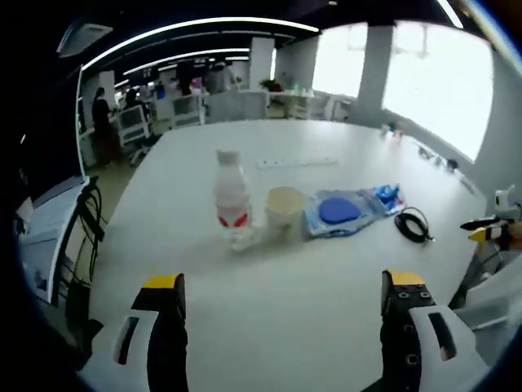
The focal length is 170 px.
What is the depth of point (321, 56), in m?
3.011
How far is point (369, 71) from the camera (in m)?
2.083
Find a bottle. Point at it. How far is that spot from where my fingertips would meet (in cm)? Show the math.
Where the fingertips would meet: pixel (274, 268), depth ≈ 12.4 cm
Bottle: pixel (232, 198), depth ≈ 21.8 cm
Ahead = object depth - fingertip depth = 21.8 - 12.4 = 9.4 cm
Right of the fingertips ≈ -5.5 cm
Down from the fingertips ≈ -5.4 cm
Straight-line distance = √(ahead² + right² + down²) = √(9.4² + (-5.5)² + (-5.4)²) = 12.2 cm
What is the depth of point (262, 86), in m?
3.026
